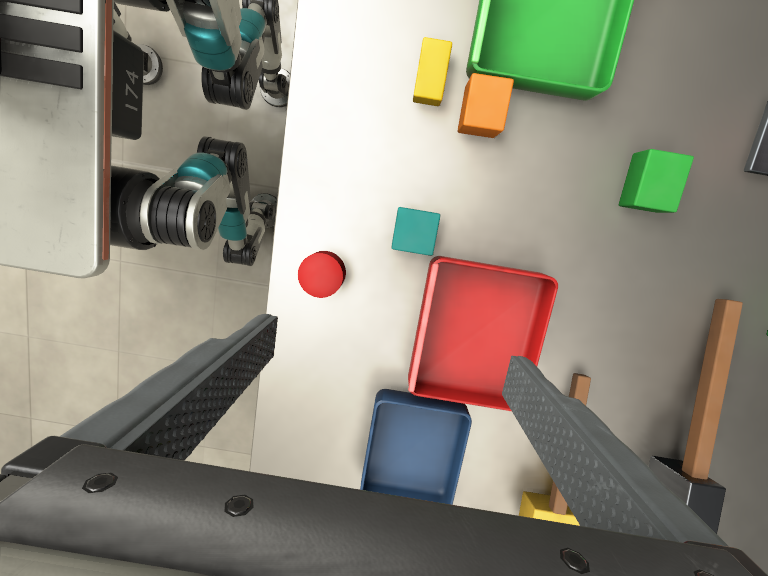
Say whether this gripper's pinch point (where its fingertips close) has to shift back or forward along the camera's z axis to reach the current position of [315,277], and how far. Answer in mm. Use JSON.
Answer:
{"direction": "forward", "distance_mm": 146}

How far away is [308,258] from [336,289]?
0.130ft

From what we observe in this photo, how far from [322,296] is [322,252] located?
0.140 ft

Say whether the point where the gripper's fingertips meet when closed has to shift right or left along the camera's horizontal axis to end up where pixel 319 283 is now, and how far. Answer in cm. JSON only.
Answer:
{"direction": "left", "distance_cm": 6.5}

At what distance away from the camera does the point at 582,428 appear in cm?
13.3

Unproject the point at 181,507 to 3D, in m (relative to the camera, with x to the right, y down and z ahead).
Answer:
(-0.034, 0.036, 0.061)

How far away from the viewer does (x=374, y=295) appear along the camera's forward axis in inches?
15.08

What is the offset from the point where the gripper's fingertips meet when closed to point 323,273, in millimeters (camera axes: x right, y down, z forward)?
(-61, -51, 145)

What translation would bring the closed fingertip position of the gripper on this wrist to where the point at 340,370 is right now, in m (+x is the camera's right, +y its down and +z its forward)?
(-0.051, 0.052, 0.196)

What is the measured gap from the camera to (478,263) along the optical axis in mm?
353

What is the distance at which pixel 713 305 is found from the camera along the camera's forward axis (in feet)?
1.232

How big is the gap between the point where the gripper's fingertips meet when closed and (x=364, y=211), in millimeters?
199

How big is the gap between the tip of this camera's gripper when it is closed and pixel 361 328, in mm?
188

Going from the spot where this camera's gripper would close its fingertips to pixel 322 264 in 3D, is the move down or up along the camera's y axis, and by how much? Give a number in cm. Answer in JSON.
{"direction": "up", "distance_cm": 6.0}

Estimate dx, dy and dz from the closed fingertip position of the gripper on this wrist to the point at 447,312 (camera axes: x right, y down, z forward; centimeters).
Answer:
(6.1, -1.2, 17.5)

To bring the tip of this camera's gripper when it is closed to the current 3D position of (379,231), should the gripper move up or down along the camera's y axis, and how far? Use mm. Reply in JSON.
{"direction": "up", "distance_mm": 94}

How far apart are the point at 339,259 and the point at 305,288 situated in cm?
4.4

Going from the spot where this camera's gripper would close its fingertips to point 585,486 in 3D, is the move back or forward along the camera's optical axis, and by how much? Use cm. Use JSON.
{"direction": "back", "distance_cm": 8.6}

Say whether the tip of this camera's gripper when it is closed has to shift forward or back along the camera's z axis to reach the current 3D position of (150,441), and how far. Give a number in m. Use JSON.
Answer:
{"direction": "back", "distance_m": 0.109}

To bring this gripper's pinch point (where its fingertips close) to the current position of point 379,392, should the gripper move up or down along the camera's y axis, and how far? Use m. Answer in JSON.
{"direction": "down", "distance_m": 0.073}
